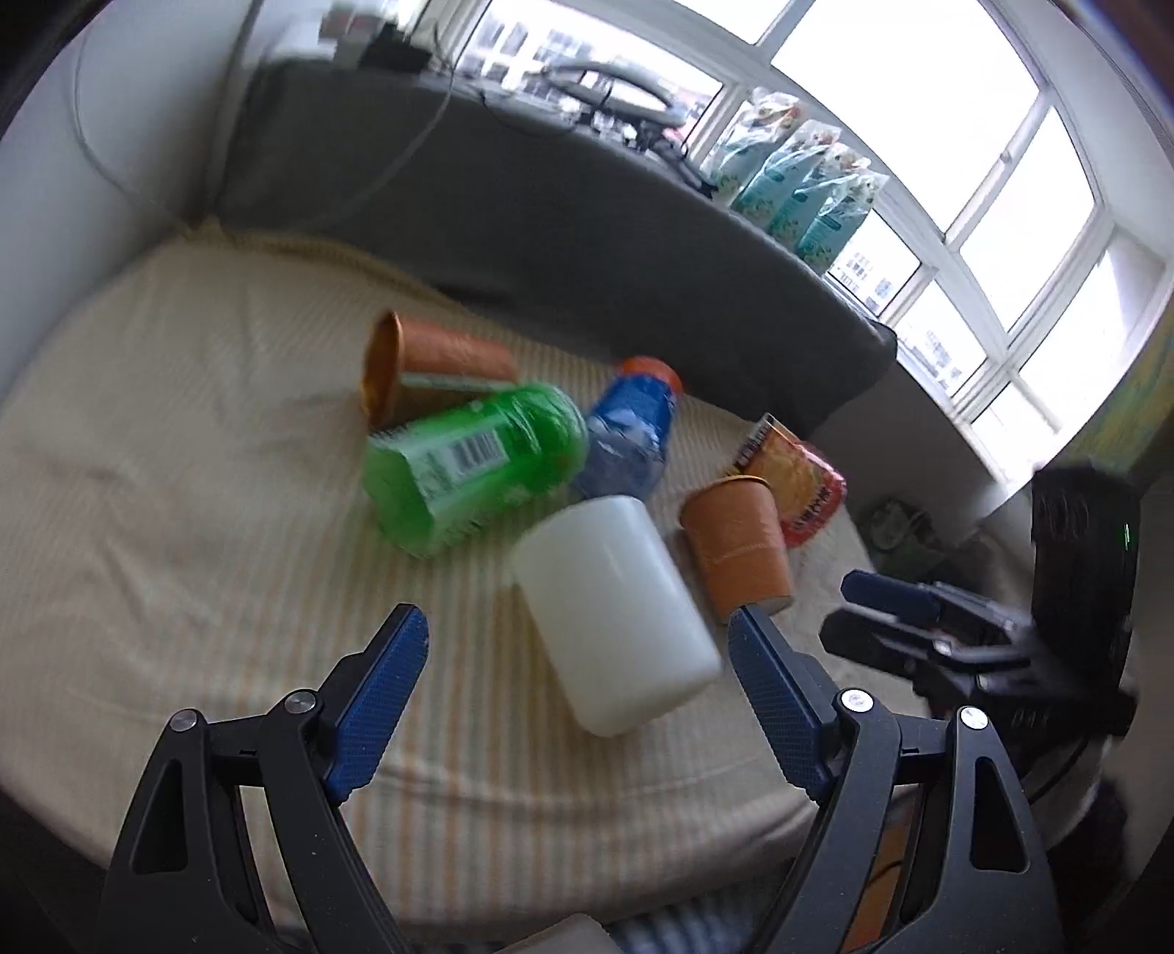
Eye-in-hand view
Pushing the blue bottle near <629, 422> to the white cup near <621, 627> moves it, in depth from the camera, closer
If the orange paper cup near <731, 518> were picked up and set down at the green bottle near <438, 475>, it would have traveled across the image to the left.
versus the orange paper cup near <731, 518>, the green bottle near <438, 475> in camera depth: closer
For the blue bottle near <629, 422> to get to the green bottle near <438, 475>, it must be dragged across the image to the left.
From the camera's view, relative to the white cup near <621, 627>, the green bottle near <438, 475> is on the left.
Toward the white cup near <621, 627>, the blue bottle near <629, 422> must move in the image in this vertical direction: down.
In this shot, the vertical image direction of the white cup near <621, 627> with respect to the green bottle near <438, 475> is down.
